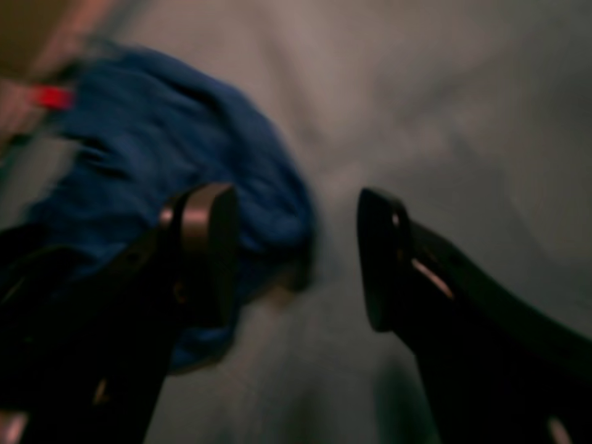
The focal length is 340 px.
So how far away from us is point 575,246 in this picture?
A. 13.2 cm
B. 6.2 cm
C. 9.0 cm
A
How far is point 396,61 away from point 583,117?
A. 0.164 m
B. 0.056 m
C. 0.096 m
C
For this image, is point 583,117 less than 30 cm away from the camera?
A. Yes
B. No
A
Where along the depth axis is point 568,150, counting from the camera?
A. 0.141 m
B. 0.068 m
A
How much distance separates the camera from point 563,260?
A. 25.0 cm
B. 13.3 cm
B
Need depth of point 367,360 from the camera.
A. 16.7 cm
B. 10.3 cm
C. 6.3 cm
A
